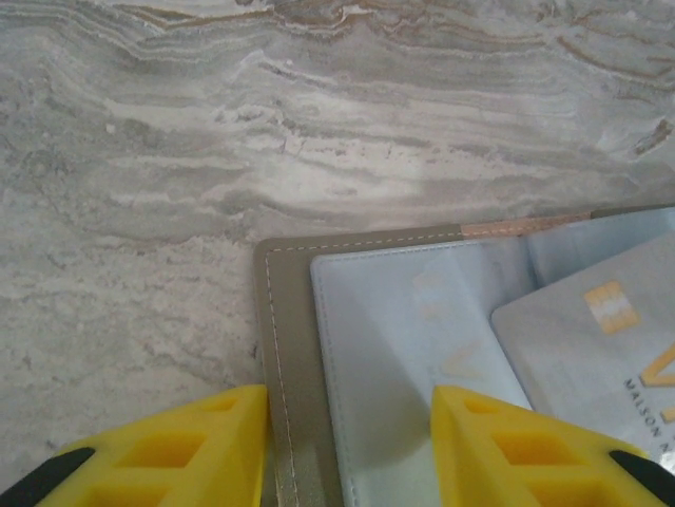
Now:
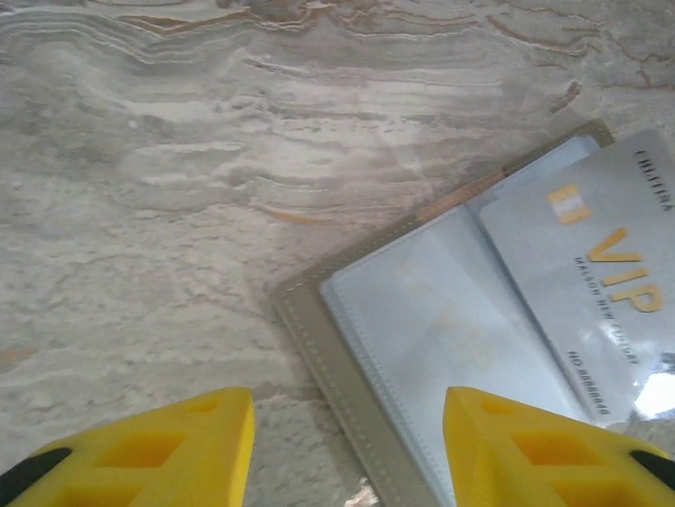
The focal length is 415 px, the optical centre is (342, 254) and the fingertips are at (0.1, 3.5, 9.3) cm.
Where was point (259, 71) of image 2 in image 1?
[277, 78]
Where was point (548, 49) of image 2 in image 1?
[631, 79]
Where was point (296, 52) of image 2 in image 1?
[325, 60]
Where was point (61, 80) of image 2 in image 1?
[32, 71]
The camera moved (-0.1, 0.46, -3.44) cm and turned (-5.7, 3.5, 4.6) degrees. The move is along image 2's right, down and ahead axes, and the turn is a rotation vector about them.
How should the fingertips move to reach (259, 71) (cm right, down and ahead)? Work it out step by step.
Match in image 1: (277, 78)
Lens distortion: small
Without the rotation = (277, 78) rotated by (5.7, -3.5, -4.6) degrees = (230, 32)
Disparity in y = 32 − 71 = -39 px
Pixels from centre = 32 − 254 = -222 px
Depth = (focal length × move down − pixels from centre × move ahead) / disparity = (415 × 0.46 − (-222) × (-3.44)) / (-39) = (190.9 − 763.68) / (-39) = -572.78 / (-39) = 14.7 cm
Right of the camera = (x − centre x) × depth / focal length = (259 − 342) × 14.7 / 415 = -2.9 cm
Down from the camera = (y − centre y) × depth / focal length = (71 − 254) × 14.7 / 415 = -6.5 cm
Offset = (right, down, depth) − fingertips = (-2.9, -6.5, 14.7) − (0.1, 3.5, 9.3) = (-3.0, -10.0, 5.4) cm
Between the fingers? no
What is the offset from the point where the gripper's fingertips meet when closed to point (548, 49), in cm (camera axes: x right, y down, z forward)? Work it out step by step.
Match in image 1: (631, 79)
Lens distortion: small
Without the rotation = (631, 79) rotated by (5.7, -3.5, -4.6) degrees = (592, 14)
Disparity in x = 592 − 548 = 44 px
Pixels from centre = 592 − 342 = 250 px
Depth = (focal length × move right − pixels from centre × move ahead) / disparity = (415 × (-0.1) − 250 × (-3.44)) / 44 = (-41.5 − (-860)) / 44 = 818.5 / 44 = 18.6 cm
Right of the camera ≈ 9.4 cm
Down from the camera ≈ -9.3 cm
Offset = (right, down, depth) − fingertips = (9.4, -9.3, 18.6) − (0.1, 3.5, 9.3) = (9.3, -12.8, 9.3) cm
Between the fingers? no
